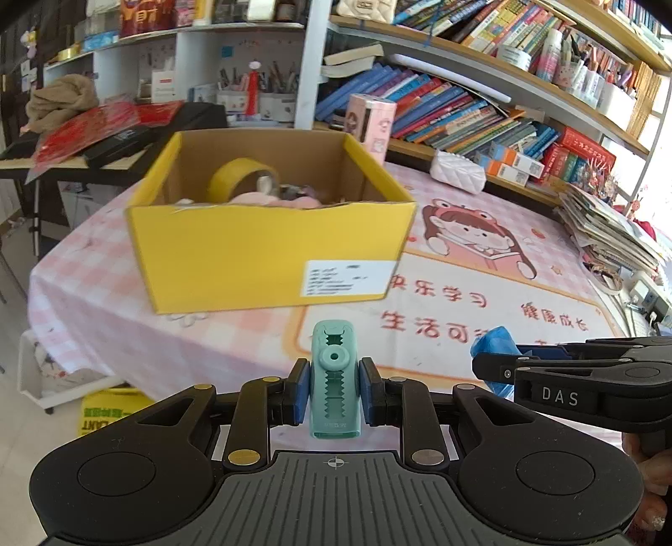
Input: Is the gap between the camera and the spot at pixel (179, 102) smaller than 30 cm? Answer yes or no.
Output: no
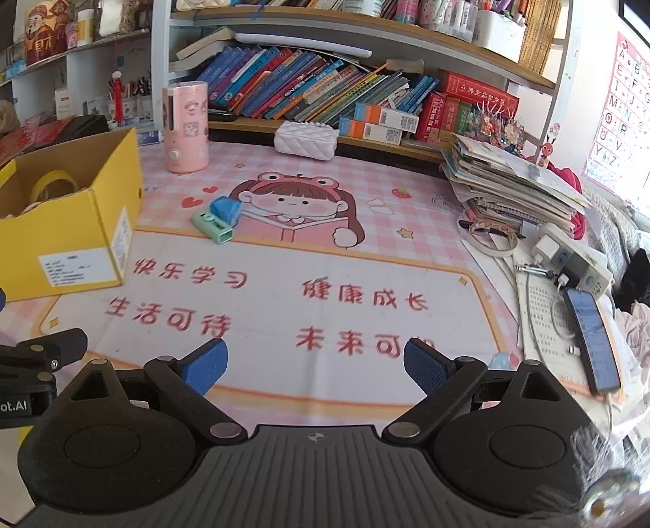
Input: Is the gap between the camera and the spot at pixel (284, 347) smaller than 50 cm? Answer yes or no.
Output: yes
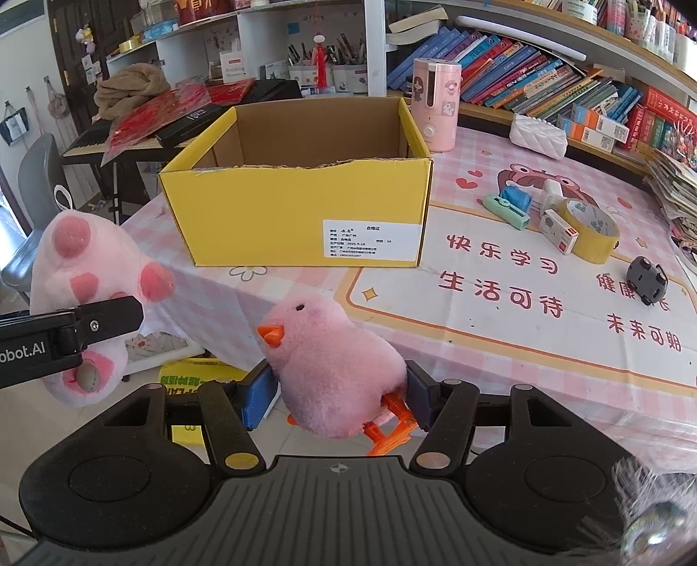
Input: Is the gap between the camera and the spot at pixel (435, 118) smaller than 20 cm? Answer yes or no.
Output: no
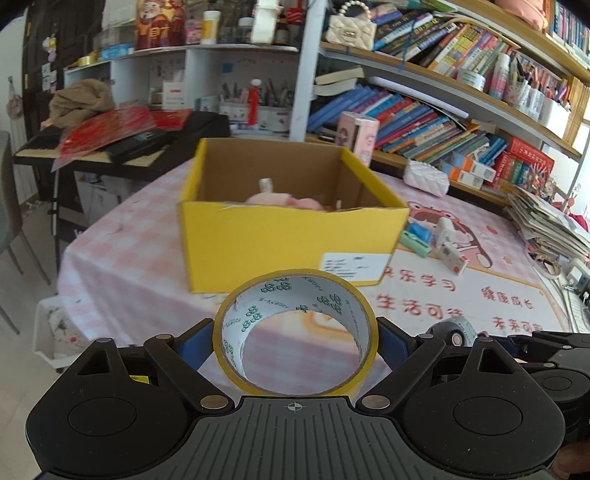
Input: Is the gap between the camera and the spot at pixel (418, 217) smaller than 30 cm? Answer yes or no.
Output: no
